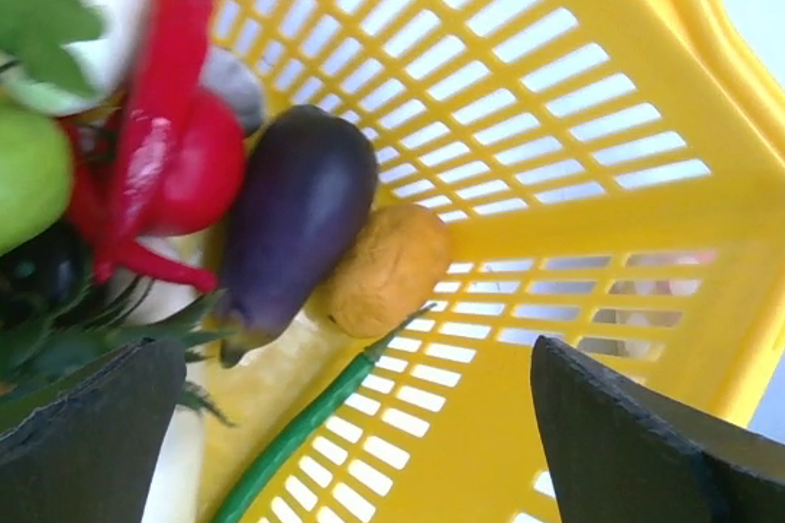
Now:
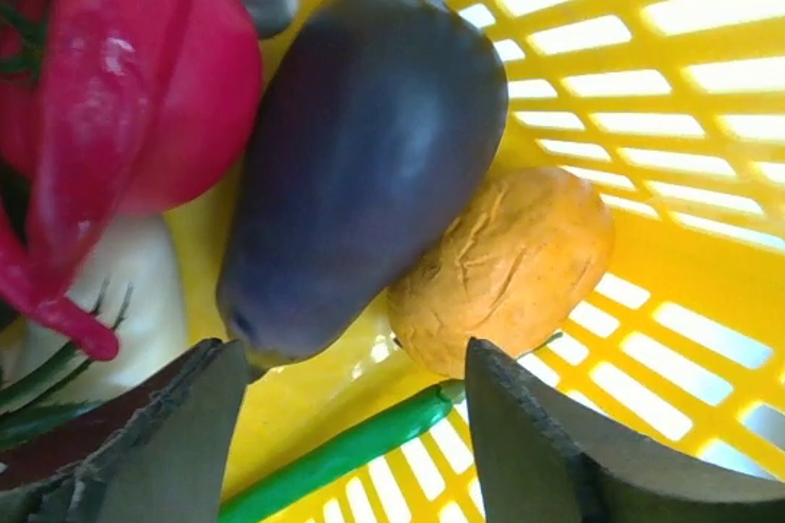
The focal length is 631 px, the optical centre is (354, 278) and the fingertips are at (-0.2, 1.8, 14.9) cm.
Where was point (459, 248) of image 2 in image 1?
[367, 243]
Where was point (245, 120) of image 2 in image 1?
[235, 176]
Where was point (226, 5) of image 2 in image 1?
[222, 111]
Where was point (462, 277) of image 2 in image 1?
[371, 258]
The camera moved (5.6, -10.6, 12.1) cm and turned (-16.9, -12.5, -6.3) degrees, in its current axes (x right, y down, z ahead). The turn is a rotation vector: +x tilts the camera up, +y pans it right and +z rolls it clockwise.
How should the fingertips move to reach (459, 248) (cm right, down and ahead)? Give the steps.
Match in image 1: (367, 243)
Lens distortion: small
Corrected for the turn = (367, 243) rotated by (16.9, 12.5, 6.3) degrees = (529, 53)
Disparity in y = 53 - 248 = -195 px
Pixels from centre = 53 - 278 = -225 px
Depth = (focal length * move down - pixels from centre * move ahead) / disparity = (631 * (-10.6) - (-225) * 12.1) / (-195) = (-6688.6 - (-2722.5)) / (-195) = -3966.1 / (-195) = 20.3 cm
Right of the camera = (x - centre x) * depth / focal length = (459 - 354) * 20.3 / 631 = 3.4 cm
Down from the camera = (y - centre y) * depth / focal length = (248 - 278) * 20.3 / 631 = -1.0 cm
Offset = (right, down, depth) - fingertips = (3.4, -1.0, 20.3) - (-0.2, 1.8, 14.9) = (3.6, -2.8, 5.4) cm
Between the fingers? no
